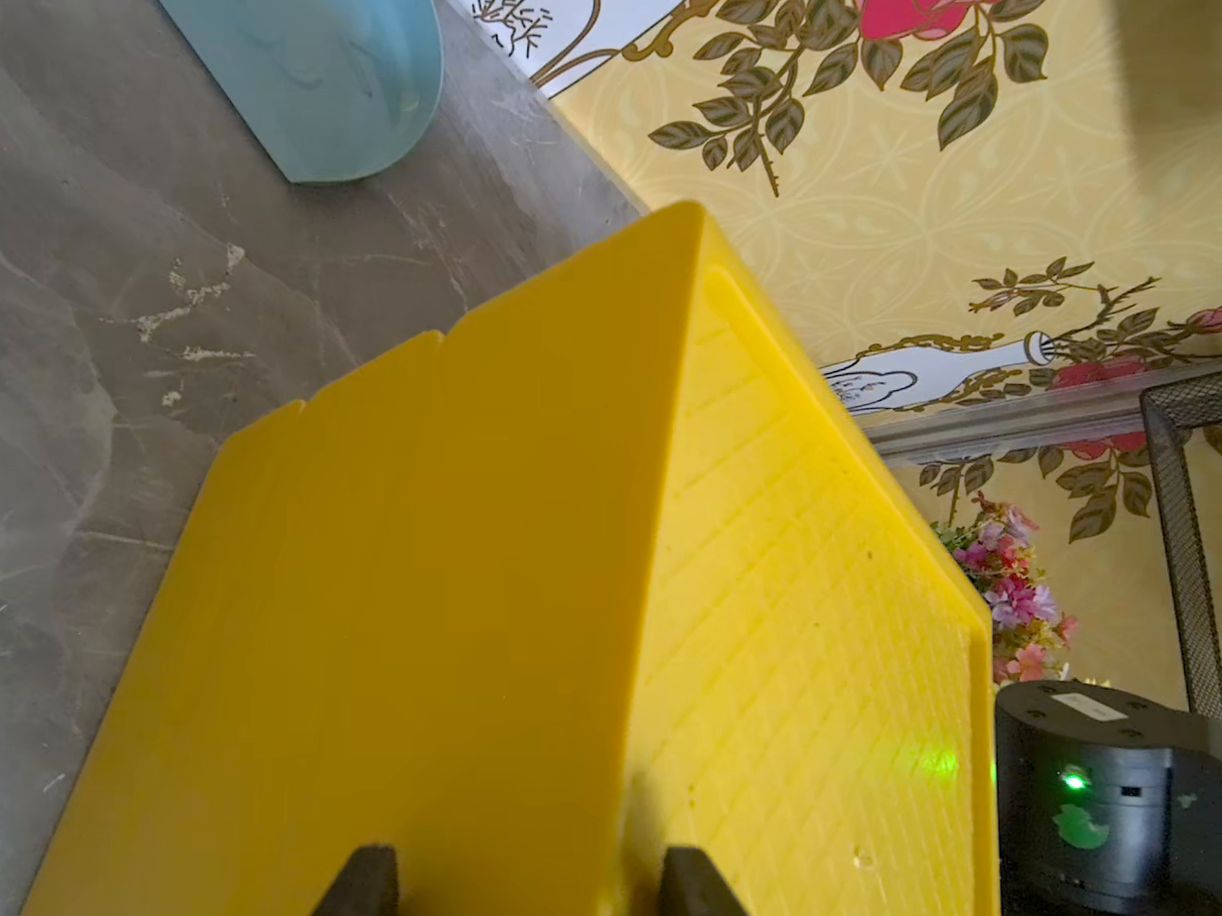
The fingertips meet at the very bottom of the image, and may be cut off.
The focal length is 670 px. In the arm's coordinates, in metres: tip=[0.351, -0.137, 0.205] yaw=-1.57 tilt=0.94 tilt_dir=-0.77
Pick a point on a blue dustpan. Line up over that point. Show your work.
Blue dustpan: at (301, 13)
Where the gripper would land: (514, 888)
Gap right in the image: about 0.049 m (measured in the arm's xy plane; from this camera angle, the point appears left of the landing spot)
Gap up in the image: about 0.300 m
Image right, in the arm's axes = (cos(yaw), sin(yaw)) = (cos(-1.57), sin(-1.57)) = (0.001, -1.000)
Image up, in the arm's axes = (-sin(yaw), cos(yaw)) = (1.000, 0.001)
Move = gap right * image right + gap up * image up = 0.049 * (0.001, -1.000) + 0.300 * (1.000, 0.001) = (0.300, -0.049) m
Target = tip + move = (0.351, -0.137) + (0.300, -0.049) = (0.651, -0.186) m
Distance to move = sqrt(0.300^2 + (-0.049)^2) = 0.304 m
Already lined up (within 0.02 m)? 0.304 >= 0.02, so no
